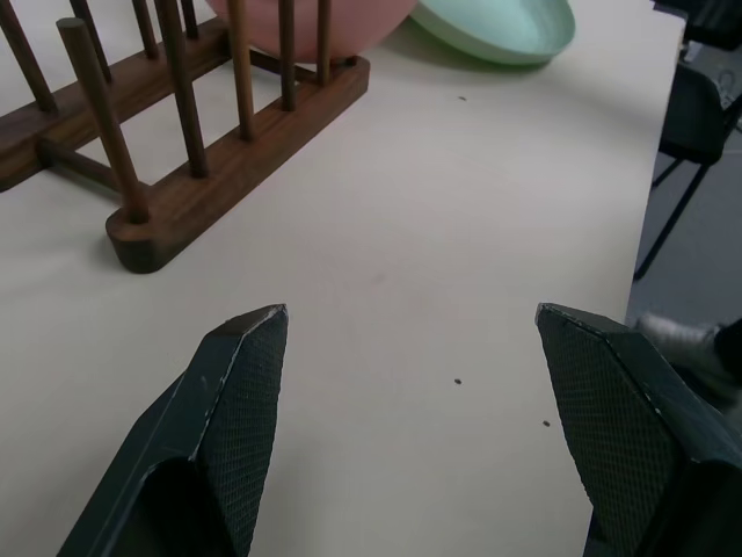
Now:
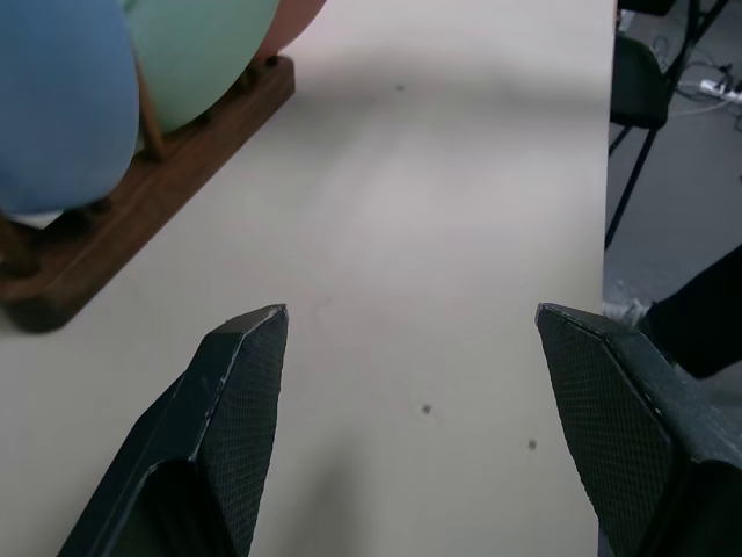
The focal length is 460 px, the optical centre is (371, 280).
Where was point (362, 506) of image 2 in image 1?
[397, 449]
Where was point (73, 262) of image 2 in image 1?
[176, 217]
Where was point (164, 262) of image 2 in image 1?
[244, 228]
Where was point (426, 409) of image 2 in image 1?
[456, 381]
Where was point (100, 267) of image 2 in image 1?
[193, 224]
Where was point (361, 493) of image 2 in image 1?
[397, 439]
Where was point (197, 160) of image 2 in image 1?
[280, 143]
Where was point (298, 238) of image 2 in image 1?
[360, 222]
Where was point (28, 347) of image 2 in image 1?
[130, 282]
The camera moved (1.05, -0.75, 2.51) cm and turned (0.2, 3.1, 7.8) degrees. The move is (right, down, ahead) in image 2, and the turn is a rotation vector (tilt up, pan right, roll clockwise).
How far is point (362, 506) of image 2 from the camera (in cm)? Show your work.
In image 1: (397, 449)
Lens distortion: small
With the camera's turn undone = (397, 449) rotated by (-0.2, -3.1, -7.8) degrees = (395, 447)
Disparity in y = 447 − 506 = -59 px
Pixels from centre = 447 − 280 = 167 px
Depth = (focal length × move down − pixels from centre × move ahead) ÷ disparity = (460 × (-0.75) − 167 × 2.51) ÷ (-59) = (-345 − 419.17) ÷ (-59) = -764.17 ÷ (-59) = 13.0 cm
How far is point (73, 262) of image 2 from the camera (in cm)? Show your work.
In image 1: (176, 217)
Lens distortion: small
With the camera's turn undone = (176, 217) rotated by (-0.2, -3.1, -7.8) degrees = (139, 246)
Disparity in x = 139 − 73 = 66 px
Pixels from centre = 139 − 371 = -232 px
Depth = (focal length × move right − pixels from centre × move ahead) ÷ disparity = (460 × 1.05 − (-232) × 2.51) ÷ 66 = (483 − (-582.32)) ÷ 66 = 1065.32 ÷ 66 = 16.1 cm
